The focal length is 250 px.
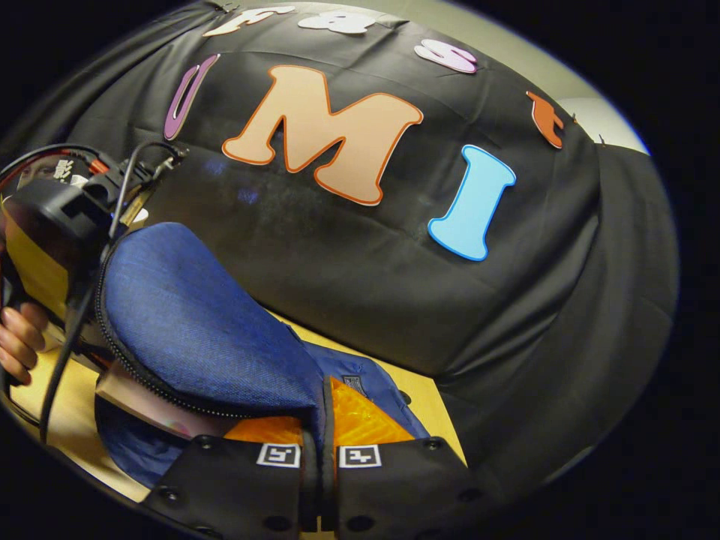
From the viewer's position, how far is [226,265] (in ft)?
1.611

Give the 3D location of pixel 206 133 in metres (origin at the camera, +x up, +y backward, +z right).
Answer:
(0.387, -0.399, -0.351)

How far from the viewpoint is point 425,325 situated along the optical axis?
1.781ft

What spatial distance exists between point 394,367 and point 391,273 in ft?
0.894

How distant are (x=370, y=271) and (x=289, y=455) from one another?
46.2 centimetres

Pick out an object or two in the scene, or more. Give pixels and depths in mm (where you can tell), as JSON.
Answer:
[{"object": "black cable", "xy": [70, 337]}, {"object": "black cloth wall", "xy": [367, 285], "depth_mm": 516}, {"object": "book", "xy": [142, 394]}]

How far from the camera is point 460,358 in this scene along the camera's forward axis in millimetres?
564

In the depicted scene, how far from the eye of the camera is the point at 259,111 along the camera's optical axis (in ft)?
1.217

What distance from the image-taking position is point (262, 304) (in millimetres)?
517

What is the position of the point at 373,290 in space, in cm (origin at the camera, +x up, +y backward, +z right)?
(-5.1, -52.0, 2.9)

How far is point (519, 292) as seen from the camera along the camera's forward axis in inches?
20.91

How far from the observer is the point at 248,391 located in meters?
0.083

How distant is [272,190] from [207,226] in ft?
0.616

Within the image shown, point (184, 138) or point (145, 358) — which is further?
point (184, 138)

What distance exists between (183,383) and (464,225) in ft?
1.824

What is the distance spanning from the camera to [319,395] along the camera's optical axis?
0.352ft

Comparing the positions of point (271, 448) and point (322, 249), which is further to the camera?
point (322, 249)
